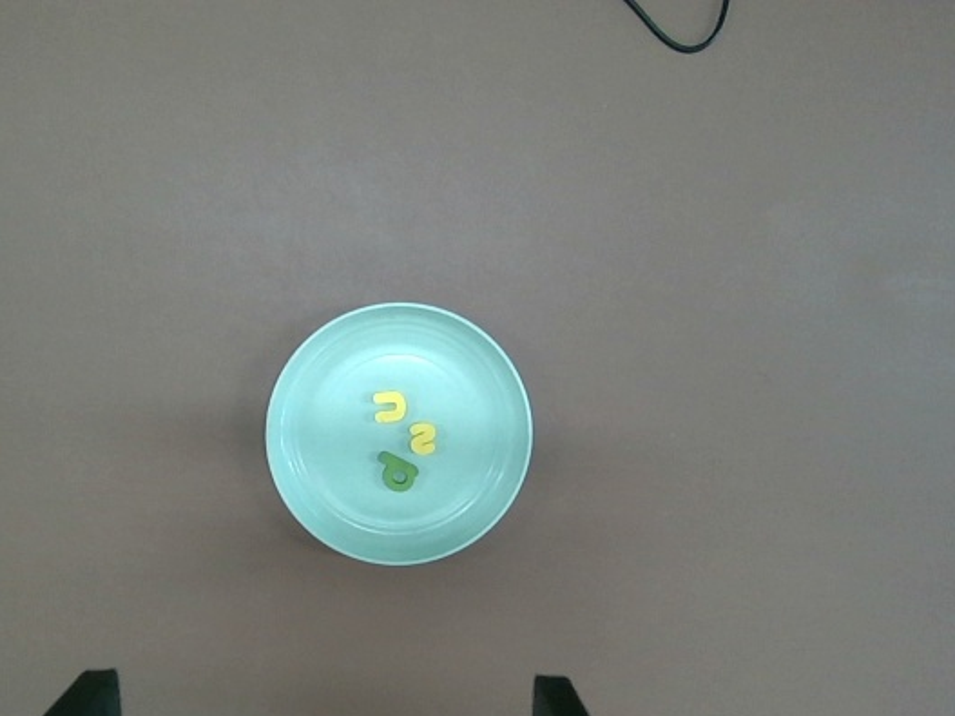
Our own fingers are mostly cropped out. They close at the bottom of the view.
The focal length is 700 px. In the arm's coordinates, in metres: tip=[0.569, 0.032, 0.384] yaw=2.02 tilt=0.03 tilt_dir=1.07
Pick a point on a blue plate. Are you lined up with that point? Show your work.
Blue plate: pixel (397, 416)
Where the gripper would land: (351, 445)
Error right in the image ≈ 0.035 m
Error up in the image ≈ 0.023 m
Image right, in the arm's axes = (cos(yaw), sin(yaw)) = (cos(2.02), sin(2.02)) = (-0.434, 0.901)
Image up, in the arm's axes = (-sin(yaw), cos(yaw)) = (-0.901, -0.434)
Move = error right × image right + error up × image up = 0.035 × (-0.434, 0.901) + 0.023 × (-0.901, -0.434) = (-0.036, 0.022) m
Goal = tip + move = (0.569, 0.032) + (-0.036, 0.022) = (0.533, 0.054) m
Length of the move = √((-0.036)² + 0.022²) = 0.042 m
Lined up (within 0.02 m)? 0.042 ≥ 0.02, so no
